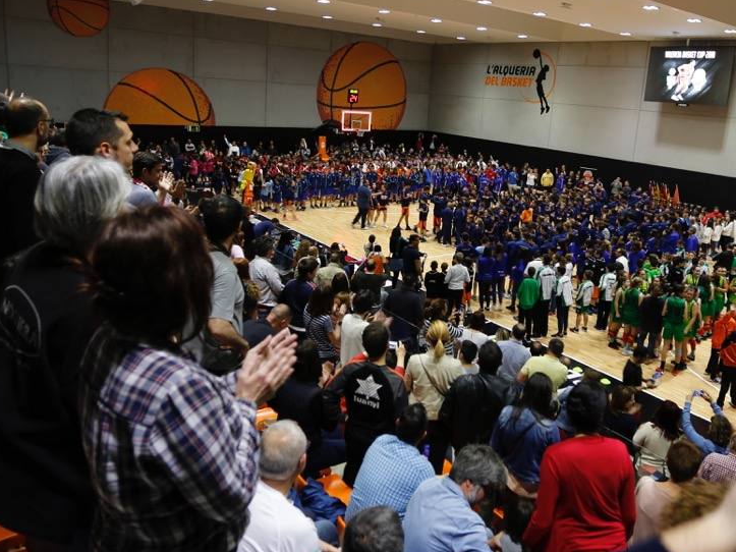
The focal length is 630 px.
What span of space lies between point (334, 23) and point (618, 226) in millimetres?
15266

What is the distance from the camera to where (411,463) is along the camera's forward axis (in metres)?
3.21

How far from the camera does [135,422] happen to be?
1.31 metres

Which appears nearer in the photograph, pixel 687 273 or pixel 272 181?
pixel 687 273

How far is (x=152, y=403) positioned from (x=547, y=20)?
22.5m

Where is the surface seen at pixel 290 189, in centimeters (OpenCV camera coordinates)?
(-211, -243, 1783)

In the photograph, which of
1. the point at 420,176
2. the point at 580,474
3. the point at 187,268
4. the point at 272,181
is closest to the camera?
the point at 187,268

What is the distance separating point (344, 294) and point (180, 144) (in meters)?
18.9

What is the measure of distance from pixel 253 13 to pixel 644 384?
19911mm

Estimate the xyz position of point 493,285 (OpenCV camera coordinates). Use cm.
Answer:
(234, 17, 1158)

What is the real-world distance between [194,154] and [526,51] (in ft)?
47.0

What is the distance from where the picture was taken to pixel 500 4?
14840mm

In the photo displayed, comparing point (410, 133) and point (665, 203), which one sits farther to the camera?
point (410, 133)

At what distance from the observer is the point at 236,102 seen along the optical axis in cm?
2520

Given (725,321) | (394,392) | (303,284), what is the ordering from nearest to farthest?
(394,392) < (303,284) < (725,321)

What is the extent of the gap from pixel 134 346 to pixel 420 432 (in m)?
2.40

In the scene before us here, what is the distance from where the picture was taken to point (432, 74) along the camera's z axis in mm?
30864

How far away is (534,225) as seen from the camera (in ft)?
46.1

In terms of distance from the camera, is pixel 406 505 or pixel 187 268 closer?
pixel 187 268

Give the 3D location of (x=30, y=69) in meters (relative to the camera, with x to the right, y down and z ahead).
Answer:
(-10.71, -6.64, 20.89)

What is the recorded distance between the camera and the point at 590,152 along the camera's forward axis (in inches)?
927

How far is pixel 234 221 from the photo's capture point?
3105 mm

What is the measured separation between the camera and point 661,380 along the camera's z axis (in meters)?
9.02
